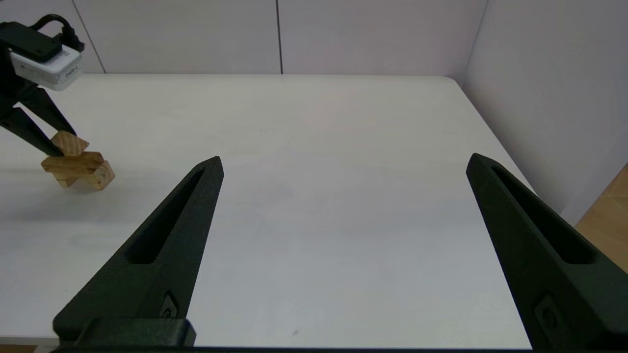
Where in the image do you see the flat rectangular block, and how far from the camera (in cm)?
(73, 163), 39.1 cm

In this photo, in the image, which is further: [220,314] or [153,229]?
[220,314]

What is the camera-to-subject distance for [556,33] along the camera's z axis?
1.382ft

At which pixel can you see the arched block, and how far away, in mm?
(101,178), 406 mm

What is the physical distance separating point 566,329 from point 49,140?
0.476 metres

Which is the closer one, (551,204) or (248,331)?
(248,331)

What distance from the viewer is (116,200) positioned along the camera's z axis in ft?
1.301

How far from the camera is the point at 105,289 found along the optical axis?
0.069 m

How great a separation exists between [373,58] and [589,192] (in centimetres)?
44.9

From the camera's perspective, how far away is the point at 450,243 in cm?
34.2

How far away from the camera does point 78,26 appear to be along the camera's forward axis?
641 mm

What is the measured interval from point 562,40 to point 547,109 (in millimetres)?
87

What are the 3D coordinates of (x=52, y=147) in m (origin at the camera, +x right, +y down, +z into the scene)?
(-0.309, -0.037, 0.371)

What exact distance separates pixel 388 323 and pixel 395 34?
0.562m

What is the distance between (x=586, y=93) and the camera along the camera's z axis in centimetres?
37.1

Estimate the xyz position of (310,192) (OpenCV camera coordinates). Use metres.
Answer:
(-0.005, 0.018, 0.405)

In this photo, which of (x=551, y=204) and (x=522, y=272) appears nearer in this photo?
(x=522, y=272)

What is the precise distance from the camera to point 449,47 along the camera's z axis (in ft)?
2.134

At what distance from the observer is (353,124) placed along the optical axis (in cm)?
53.5
